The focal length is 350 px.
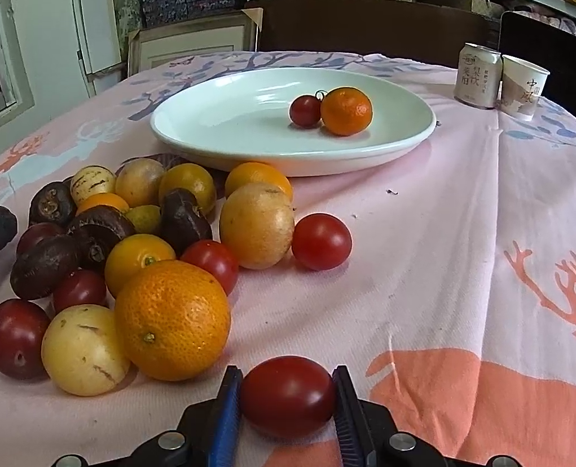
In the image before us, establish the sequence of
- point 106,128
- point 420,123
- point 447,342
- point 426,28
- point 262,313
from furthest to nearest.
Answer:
point 426,28 → point 106,128 → point 420,123 → point 262,313 → point 447,342

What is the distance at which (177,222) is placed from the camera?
168mm

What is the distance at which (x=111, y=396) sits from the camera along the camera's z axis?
11.9 cm

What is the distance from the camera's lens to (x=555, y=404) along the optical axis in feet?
0.336

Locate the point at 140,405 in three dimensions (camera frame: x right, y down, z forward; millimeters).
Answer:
(-59, 66, 116)

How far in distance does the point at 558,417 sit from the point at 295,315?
0.426 ft

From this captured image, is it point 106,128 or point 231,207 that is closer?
point 231,207

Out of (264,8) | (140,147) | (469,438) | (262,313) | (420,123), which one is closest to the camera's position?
(469,438)

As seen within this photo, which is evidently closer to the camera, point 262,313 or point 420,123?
point 262,313

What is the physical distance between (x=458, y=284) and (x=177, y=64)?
74.0cm

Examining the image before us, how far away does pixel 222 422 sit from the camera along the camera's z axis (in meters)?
0.080

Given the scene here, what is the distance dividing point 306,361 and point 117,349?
0.245 feet

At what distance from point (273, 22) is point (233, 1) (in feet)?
0.844

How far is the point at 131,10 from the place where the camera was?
1324 mm

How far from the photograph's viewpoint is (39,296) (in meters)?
0.130

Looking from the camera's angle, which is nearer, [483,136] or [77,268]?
[77,268]

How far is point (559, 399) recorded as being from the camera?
10.4 cm

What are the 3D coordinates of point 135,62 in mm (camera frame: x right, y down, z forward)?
(-690, -823, 1365)

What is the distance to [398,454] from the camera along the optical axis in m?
0.064

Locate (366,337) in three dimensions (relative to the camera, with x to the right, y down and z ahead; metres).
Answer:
(0.034, 0.043, 0.139)

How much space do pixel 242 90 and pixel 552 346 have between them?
1.266 ft

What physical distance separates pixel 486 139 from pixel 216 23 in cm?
126.4

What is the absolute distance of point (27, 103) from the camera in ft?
3.384
